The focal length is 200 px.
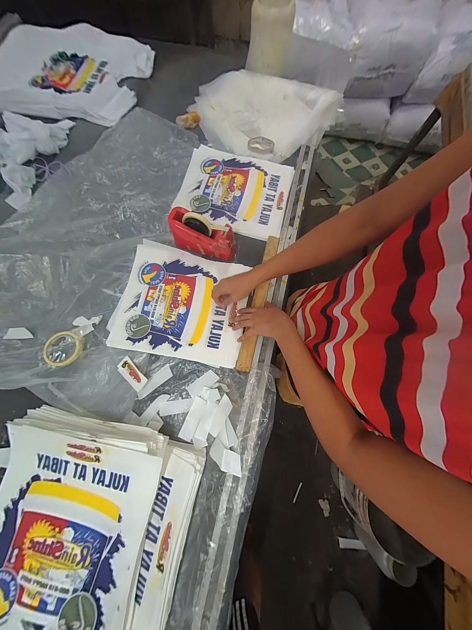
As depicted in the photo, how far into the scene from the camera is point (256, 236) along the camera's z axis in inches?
26.68

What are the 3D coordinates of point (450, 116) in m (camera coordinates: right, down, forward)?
(0.911, -0.844, 0.843)

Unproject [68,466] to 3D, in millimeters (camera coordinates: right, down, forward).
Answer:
(-375, 338, 444)

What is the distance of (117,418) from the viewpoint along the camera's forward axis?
0.505m

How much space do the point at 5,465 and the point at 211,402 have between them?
538 millimetres

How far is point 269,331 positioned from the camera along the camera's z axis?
0.460 m

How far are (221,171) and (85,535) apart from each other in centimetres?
107.9

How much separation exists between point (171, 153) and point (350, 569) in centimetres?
228.8

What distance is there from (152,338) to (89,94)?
1206mm

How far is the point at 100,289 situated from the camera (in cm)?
62.8

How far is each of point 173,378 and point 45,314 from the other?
1.514 ft

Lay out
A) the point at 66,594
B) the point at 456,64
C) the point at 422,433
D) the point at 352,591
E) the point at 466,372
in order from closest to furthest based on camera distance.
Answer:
the point at 466,372 → the point at 422,433 → the point at 66,594 → the point at 352,591 → the point at 456,64

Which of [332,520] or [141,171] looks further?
[332,520]

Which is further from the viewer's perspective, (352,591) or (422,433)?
(352,591)

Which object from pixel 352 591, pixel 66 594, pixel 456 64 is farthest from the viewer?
pixel 456 64

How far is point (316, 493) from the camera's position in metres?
1.149

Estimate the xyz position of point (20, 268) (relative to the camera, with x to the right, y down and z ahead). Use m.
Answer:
(-0.718, -0.154, 0.661)

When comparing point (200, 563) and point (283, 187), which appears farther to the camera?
point (283, 187)

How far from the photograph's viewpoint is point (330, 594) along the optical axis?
1025 mm

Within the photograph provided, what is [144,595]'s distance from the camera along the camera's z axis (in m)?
0.393

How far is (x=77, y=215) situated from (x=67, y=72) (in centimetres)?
94.1

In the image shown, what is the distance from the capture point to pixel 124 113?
871mm

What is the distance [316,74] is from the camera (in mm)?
855
